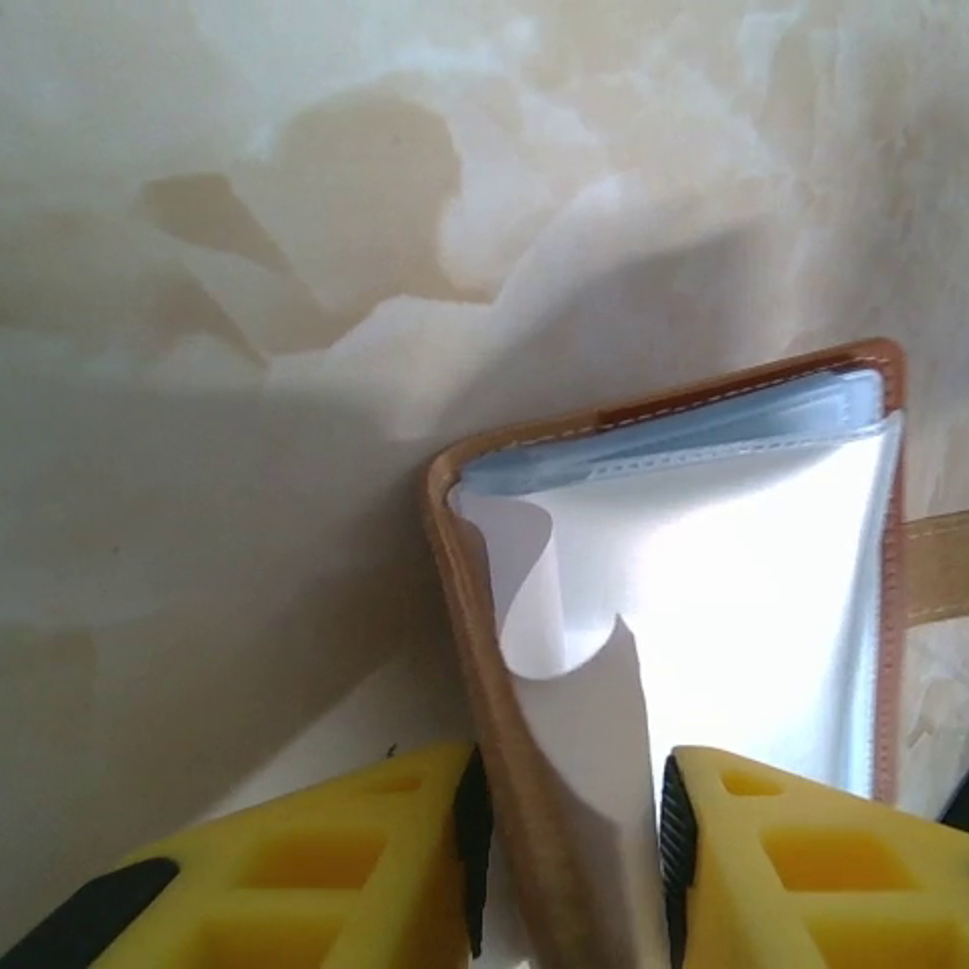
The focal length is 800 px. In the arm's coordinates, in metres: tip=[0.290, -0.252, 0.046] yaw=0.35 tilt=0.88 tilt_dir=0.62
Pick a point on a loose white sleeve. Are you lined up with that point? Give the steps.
Loose white sleeve: pixel (590, 778)
Going straight down, the gripper lands at: (576, 781)
Offset right in the picture ≈ -0.002 m
Offset up in the picture ≈ 0.003 m
Picture right, in the arm's axes = (cos(yaw), sin(yaw)) = (cos(0.35), sin(0.35)) = (0.939, 0.343)
Picture up, in the arm's axes = (-sin(yaw), cos(yaw)) = (-0.343, 0.939)
Move = offset right × picture right + offset up × picture up = -0.002 × (0.939, 0.343) + 0.003 × (-0.343, 0.939) = (-0.003, 0.002) m
New position = tip + move = (0.290, -0.252) + (-0.003, 0.002) = (0.287, -0.250) m
Distance to move = √((-0.003)² + 0.002²) = 0.004 m
Lined up (within 0.02 m)? 0.004 < 0.02, so yes
